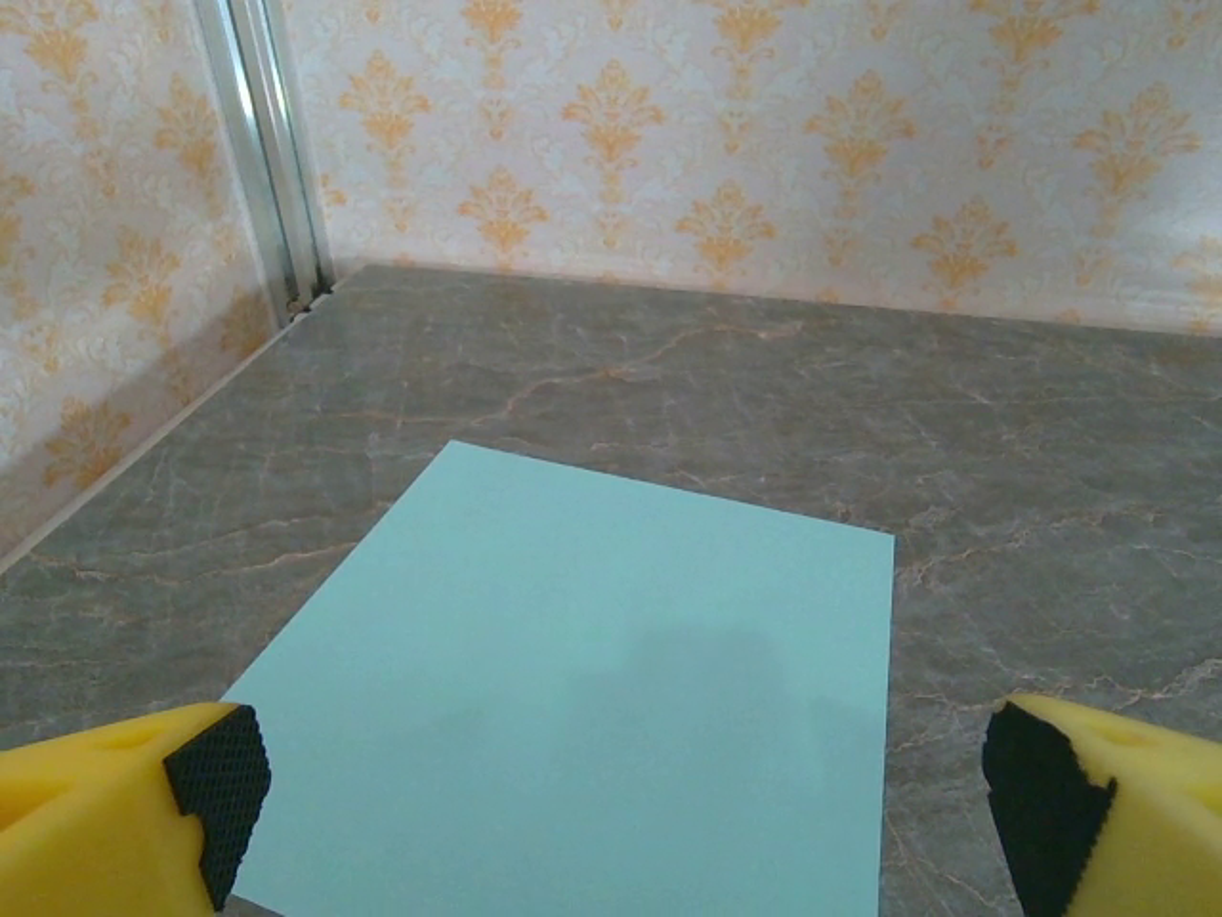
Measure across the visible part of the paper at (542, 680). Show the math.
Real size: about 20.0 cm
Opposite edges: (239, 680), (884, 680)
Apparent size = 884 - 239 = 645 px
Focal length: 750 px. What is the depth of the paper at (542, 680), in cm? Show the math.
Distance from the camera = focal length * real size / apparent size = 750 * 20.0 / 645 = 23.3 cm
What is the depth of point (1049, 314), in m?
0.454
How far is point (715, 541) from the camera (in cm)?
28.5
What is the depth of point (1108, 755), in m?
0.071
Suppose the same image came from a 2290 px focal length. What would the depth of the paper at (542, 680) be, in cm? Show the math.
Distance from the camera = focal length * real size / apparent size = 2290 * 20.0 / 645 = 71.0 cm
